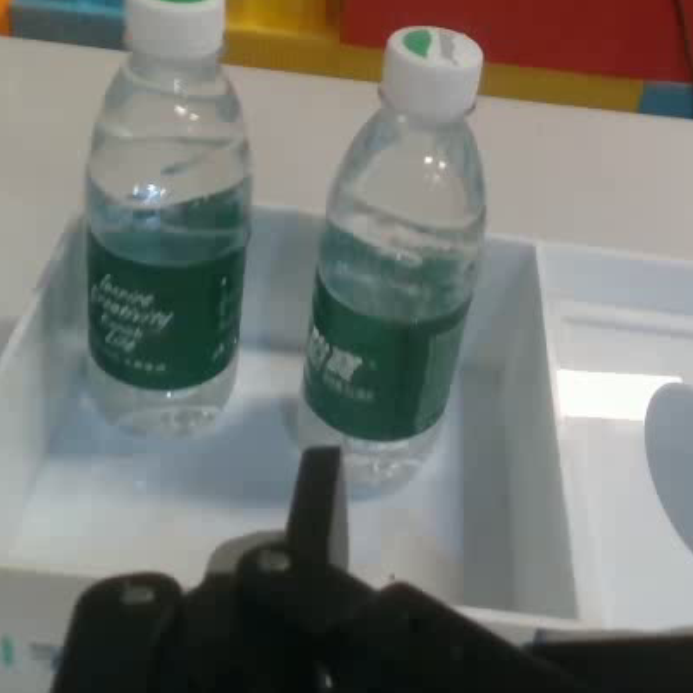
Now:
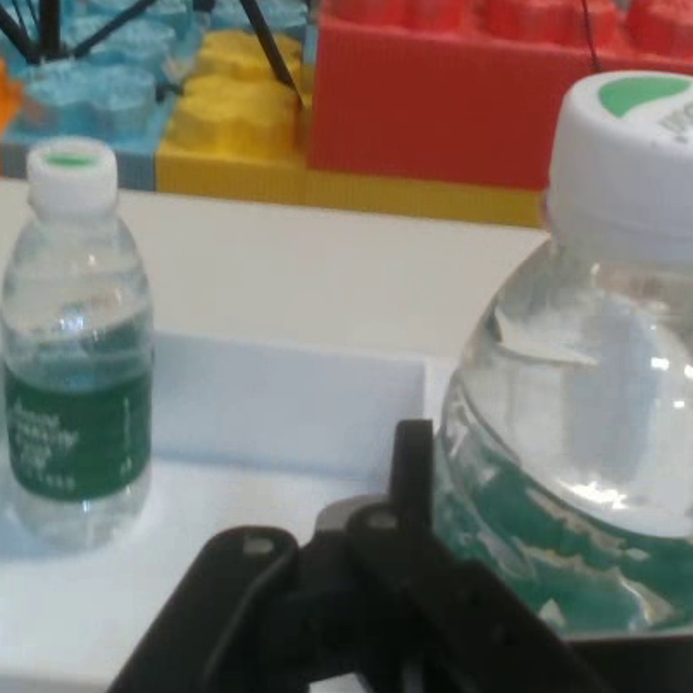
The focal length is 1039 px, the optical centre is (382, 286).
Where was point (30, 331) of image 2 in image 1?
[123, 196]
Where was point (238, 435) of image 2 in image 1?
hidden
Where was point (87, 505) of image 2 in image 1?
[171, 395]
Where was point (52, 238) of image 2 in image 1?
[150, 88]
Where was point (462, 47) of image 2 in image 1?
out of view
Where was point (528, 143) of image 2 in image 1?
[577, 20]
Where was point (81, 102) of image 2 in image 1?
out of view
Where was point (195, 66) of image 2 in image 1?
out of view
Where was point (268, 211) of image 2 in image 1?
[319, 82]
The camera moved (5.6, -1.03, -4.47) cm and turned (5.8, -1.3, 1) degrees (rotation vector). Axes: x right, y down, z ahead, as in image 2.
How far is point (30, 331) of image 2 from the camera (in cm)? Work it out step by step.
In image 1: (123, 196)
Lens distortion: small
Corrected for the turn = (123, 196) rotated by (-5.8, 1.3, -1) degrees = (148, 306)
Disparity in x = 148 - 30 = 118 px
Pixels from centre = 148 - 382 = -234 px
Depth = (focal length * move right - pixels from centre * move ahead) / disparity = (1039 * 5.6 - (-234) * (-4.47)) / 118 = (5818.4 - 1045.98) / 118 = 4772.42 / 118 = 40.4 cm
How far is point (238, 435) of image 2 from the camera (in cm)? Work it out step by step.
In image 1: hidden, so can't triangulate
Estimated depth ~ 52.2 cm
